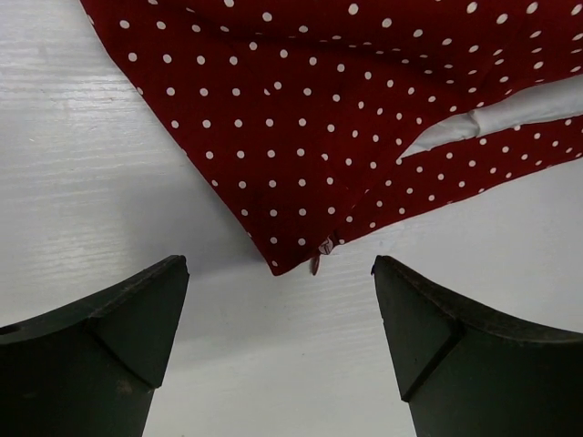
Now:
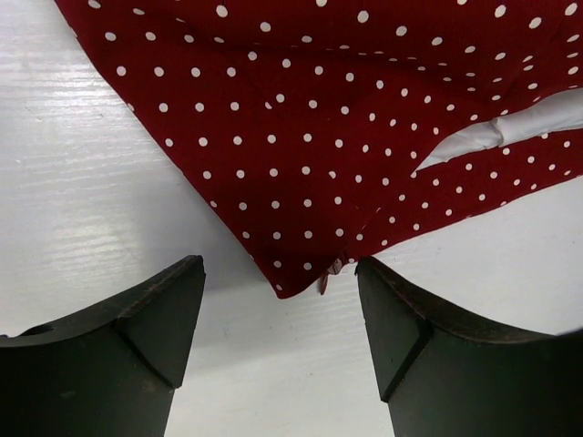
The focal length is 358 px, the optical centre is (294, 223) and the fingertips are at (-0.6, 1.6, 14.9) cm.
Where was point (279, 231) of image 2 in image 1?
[275, 209]
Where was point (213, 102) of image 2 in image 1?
[216, 88]
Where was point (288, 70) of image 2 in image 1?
[285, 60]
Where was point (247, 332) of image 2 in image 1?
[242, 312]
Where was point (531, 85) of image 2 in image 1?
[502, 78]
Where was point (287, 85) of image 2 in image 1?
[284, 73]
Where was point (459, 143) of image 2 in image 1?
[440, 133]
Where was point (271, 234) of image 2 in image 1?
[268, 211]
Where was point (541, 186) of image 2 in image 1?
[515, 175]
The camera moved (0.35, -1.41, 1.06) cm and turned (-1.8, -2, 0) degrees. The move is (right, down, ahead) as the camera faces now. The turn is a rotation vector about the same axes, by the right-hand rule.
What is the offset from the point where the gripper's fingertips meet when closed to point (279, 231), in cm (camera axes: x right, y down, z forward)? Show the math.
Same point in image 1: (275, 209)
Lens distortion: small
Corrected for the turn = (275, 209) rotated by (1.8, 2, 0) degrees = (287, 198)
Shift in y = 198 - 231 = -33 px
Pixels from centre = 198 - 223 = -25 px
Depth = (focal length * move down - pixels from centre * move ahead) / shift = (358 * (-1.41) - (-25) * 1.06) / (-33) = (-504.78 - (-26.5)) / (-33) = -478.28 / (-33) = 14.5 cm
Right of the camera = (x - centre x) * depth / focal length = (279 - 294) * 14.5 / 358 = -0.6 cm
Down from the camera = (y - centre y) * depth / focal length = (231 - 223) * 14.5 / 358 = 0.3 cm
From the fingertips = (right, down, depth) - fingertips = (-0.6, 0.3, 14.5) - (-0.6, 1.6, 14.9) = (0.0, -1.3, -0.4) cm
Between the fingers? maybe
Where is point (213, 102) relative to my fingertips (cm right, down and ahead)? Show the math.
Same point in image 1: (216, 88)
Lens distortion: small
Corrected for the turn = (216, 88) rotated by (1.8, 2, 0) degrees = (228, 76)
Shift in y = 76 - 102 = -26 px
Pixels from centre = 76 - 223 = -147 px
Depth = (focal length * move down - pixels from centre * move ahead) / shift = (358 * (-1.41) - (-147) * 1.06) / (-26) = (-504.78 - (-155.82)) / (-26) = -348.96 / (-26) = 13.4 cm
Right of the camera = (x - centre x) * depth / focal length = (213 - 294) * 13.4 / 358 = -3.0 cm
Down from the camera = (y - centre y) * depth / focal length = (102 - 223) * 13.4 / 358 = -4.5 cm
From the fingertips = (right, down, depth) - fingertips = (-3.0, -4.5, 13.4) - (-0.6, 1.6, 14.9) = (-2.4, -6.1, -1.5) cm
Between the fingers? no
